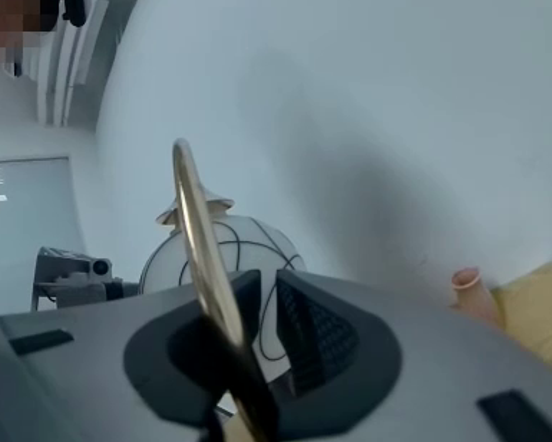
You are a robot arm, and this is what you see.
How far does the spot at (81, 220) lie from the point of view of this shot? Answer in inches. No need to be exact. 59 in.
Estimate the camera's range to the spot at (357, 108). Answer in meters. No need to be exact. It's 0.37 m away.
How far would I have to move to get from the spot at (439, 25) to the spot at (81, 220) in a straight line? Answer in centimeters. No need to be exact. Close to 238 cm.
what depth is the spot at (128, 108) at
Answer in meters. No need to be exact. 1.00 m.
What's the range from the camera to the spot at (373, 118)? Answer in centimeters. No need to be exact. It's 36 cm away.
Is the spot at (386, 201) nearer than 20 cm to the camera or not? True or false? false
